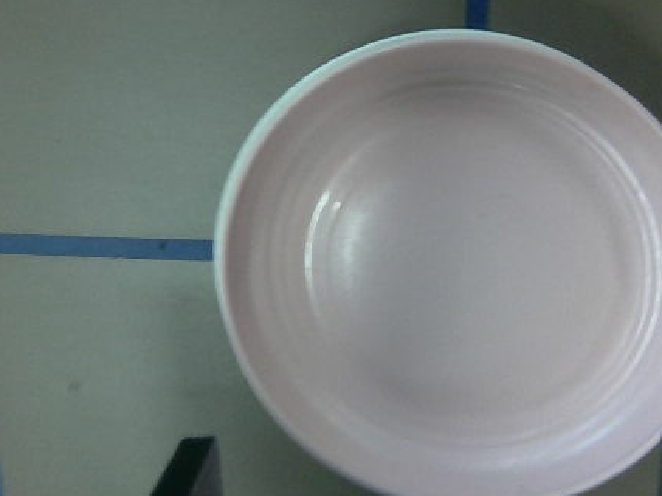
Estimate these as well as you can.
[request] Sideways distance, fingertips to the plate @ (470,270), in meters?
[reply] 0.027 meters right
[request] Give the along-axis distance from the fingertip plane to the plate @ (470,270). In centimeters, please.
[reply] 16.1 centimeters
